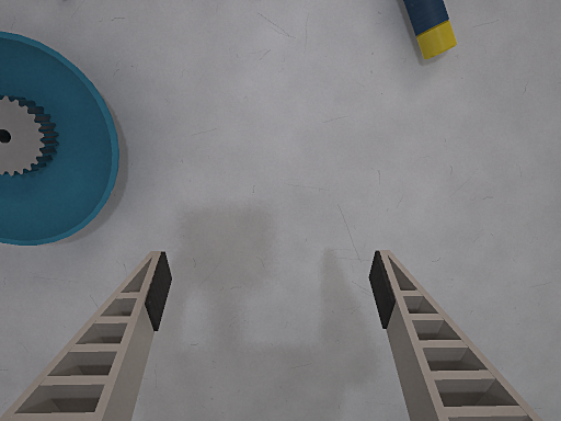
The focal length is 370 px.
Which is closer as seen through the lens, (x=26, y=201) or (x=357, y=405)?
(x=26, y=201)

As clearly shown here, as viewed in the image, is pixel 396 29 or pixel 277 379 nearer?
pixel 396 29

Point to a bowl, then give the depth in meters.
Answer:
(79,149), 0.220 meters

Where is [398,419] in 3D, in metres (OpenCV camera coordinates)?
(0.090, 0.160, 0.280)

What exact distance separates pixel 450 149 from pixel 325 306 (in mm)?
132

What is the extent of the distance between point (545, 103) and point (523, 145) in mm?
27

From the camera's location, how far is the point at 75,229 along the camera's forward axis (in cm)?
20.6

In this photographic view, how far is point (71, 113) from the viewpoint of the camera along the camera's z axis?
21.5 centimetres

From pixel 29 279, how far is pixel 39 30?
15.5 centimetres

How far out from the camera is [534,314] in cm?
26.1

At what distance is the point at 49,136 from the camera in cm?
20.8

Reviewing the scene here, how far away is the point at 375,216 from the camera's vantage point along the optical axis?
9.44 inches

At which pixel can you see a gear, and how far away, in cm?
(25, 136), 20.2 cm

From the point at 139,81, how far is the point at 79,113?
40mm

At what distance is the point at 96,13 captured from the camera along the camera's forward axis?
0.675ft

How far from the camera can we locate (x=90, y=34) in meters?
0.208

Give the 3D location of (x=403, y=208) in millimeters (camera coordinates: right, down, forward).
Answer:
(81, -1, 239)

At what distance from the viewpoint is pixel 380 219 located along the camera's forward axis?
0.789 feet

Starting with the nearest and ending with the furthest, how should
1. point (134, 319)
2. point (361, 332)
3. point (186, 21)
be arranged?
point (134, 319)
point (186, 21)
point (361, 332)
